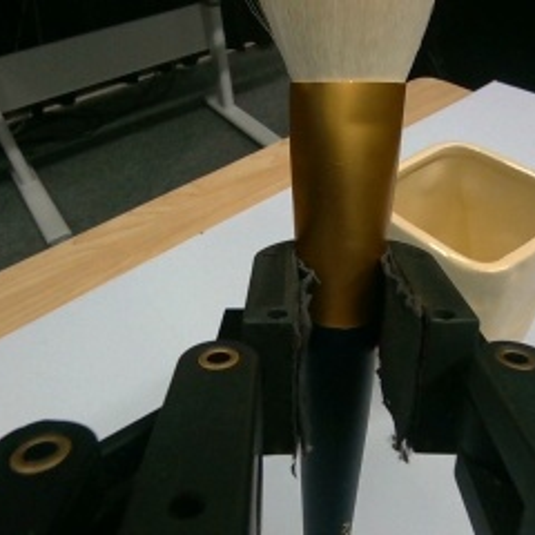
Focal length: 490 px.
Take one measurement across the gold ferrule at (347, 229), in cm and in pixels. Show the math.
Real span: about 4.5 cm
Edges: (347, 83), (347, 326)
Span in the image = 326 - 83 = 243 px
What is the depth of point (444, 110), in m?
0.52
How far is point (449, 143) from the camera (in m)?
0.26
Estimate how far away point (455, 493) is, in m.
0.24
